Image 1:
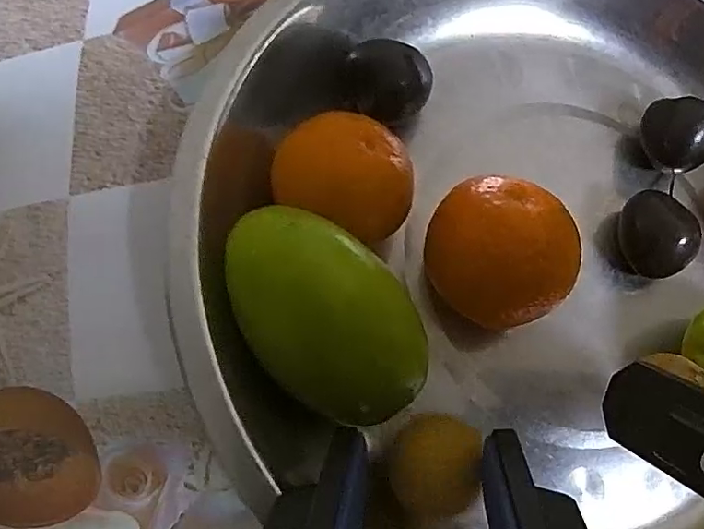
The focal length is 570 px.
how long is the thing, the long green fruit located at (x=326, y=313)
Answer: At its longest, the long green fruit located at (x=326, y=313) measures roughly 5.5 centimeters.
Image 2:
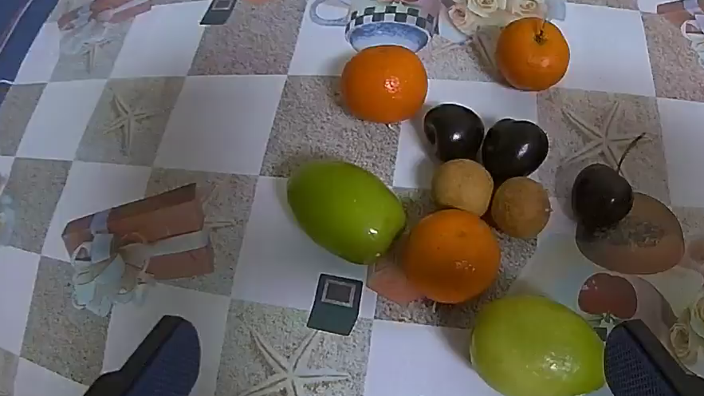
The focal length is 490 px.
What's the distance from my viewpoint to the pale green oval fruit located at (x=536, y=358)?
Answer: The range from the camera to the pale green oval fruit located at (x=536, y=358) is 15.6 centimeters.
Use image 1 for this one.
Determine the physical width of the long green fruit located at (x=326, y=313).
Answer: The long green fruit located at (x=326, y=313) has a width of 3.4 centimeters.
